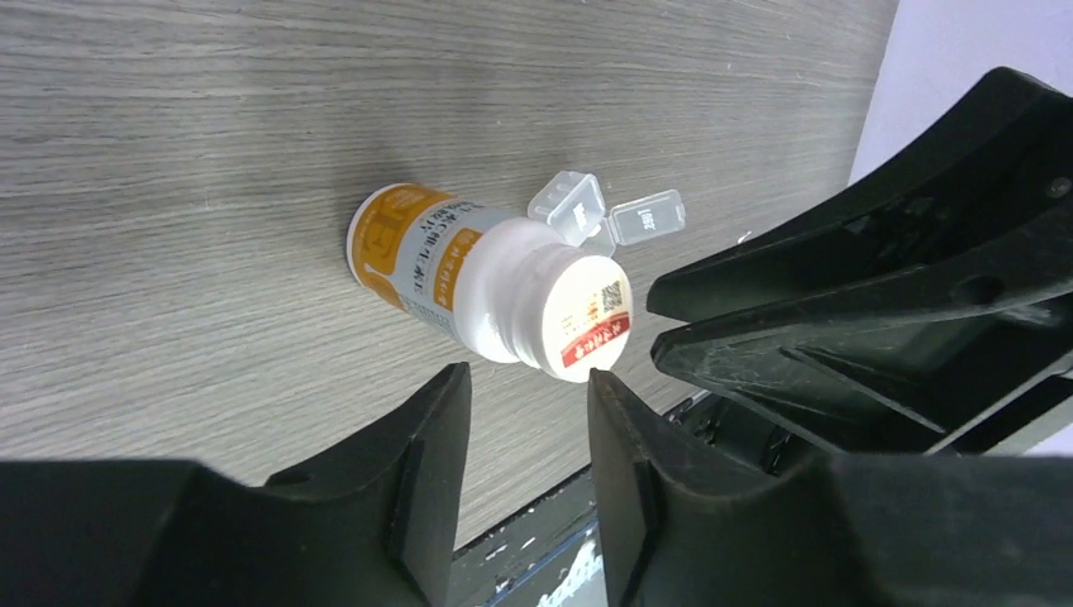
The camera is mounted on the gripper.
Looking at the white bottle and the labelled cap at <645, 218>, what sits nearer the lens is the white bottle.
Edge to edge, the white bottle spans 4.4 cm.
